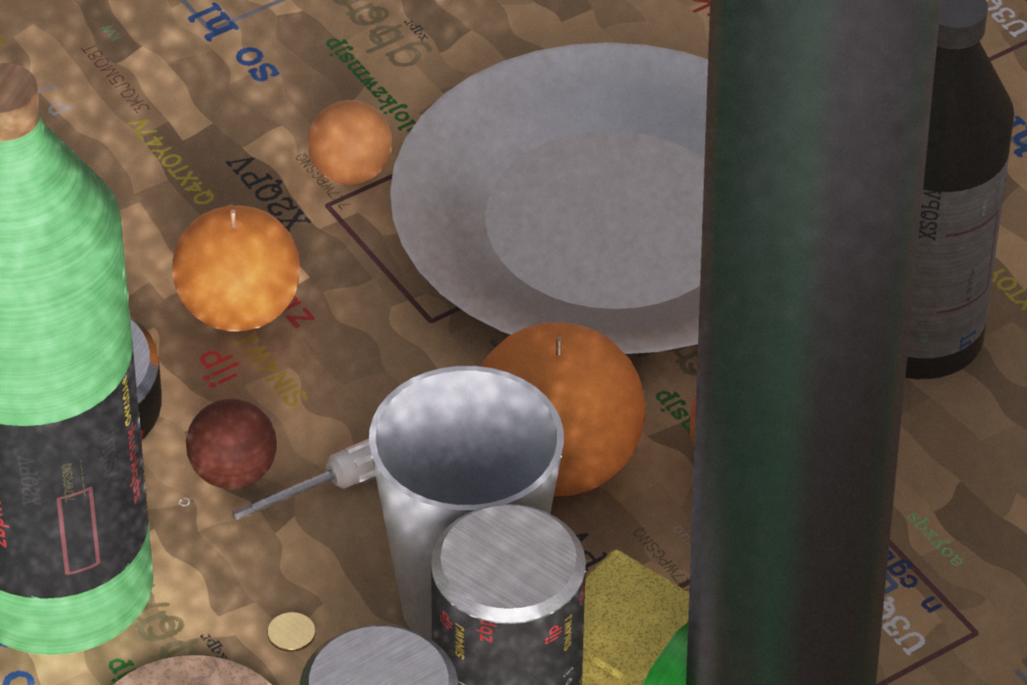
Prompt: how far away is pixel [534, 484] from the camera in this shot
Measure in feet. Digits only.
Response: 6

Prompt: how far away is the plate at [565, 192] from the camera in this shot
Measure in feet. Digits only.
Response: 7

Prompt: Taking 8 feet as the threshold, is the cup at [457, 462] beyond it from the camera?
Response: no

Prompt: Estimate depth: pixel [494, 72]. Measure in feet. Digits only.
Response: 7

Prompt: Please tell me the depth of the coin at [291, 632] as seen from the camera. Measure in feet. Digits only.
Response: 6

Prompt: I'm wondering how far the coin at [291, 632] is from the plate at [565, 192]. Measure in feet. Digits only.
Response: 1

